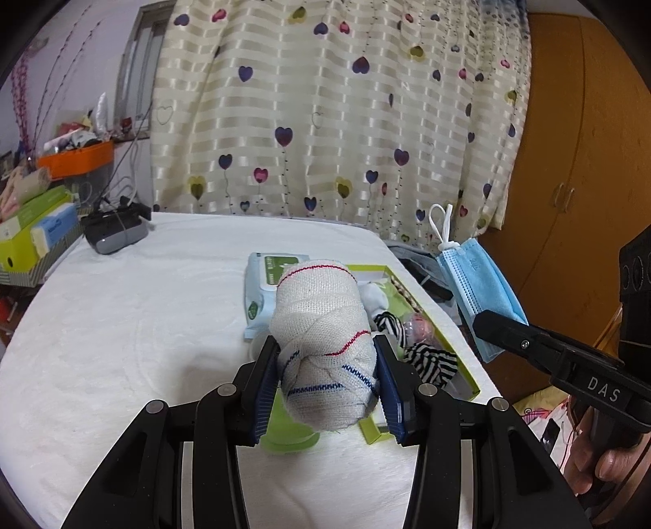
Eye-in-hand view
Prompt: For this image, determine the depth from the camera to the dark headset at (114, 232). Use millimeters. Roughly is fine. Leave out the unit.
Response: 352

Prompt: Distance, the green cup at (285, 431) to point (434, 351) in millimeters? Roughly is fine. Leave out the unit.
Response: 208

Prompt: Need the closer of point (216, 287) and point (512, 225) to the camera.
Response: point (216, 287)

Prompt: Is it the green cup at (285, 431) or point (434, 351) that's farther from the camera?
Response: point (434, 351)

